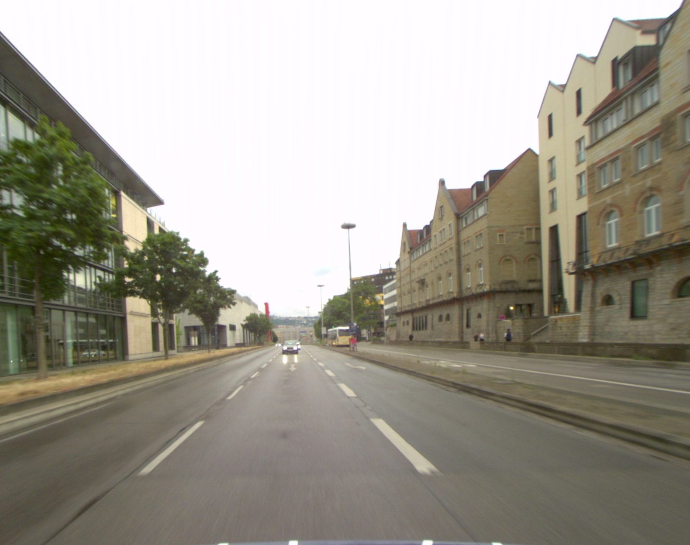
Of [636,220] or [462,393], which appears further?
[636,220]

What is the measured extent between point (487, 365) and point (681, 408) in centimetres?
1302

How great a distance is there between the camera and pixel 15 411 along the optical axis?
6.78 m

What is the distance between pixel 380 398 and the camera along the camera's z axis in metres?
10.9

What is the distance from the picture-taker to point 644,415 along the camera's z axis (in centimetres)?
744

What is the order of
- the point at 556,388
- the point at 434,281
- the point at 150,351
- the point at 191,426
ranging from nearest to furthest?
the point at 191,426 < the point at 556,388 < the point at 150,351 < the point at 434,281

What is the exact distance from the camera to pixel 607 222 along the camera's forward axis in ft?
98.3

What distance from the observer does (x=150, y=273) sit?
85.7ft

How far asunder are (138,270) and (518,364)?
80.2 feet

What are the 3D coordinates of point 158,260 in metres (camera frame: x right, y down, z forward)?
(-13.62, -0.86, 27.87)

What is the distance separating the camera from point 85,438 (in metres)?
6.11

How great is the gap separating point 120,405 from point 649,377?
58.6 ft

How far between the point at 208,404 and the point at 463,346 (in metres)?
35.1

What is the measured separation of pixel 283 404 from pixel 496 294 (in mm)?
38649

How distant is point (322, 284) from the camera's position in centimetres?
7844

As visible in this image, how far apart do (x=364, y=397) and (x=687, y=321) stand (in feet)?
66.9

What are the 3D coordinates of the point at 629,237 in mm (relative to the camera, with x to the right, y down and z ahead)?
(17239, -1815, 27942)

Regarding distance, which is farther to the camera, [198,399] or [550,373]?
[550,373]

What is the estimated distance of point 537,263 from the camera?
151ft

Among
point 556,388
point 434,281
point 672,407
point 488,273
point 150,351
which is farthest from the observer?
point 434,281

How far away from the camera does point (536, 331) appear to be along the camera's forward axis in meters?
39.1

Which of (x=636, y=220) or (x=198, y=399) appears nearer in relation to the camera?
(x=198, y=399)

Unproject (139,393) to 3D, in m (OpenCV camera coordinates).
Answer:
(-6.64, 3.83, 11.55)
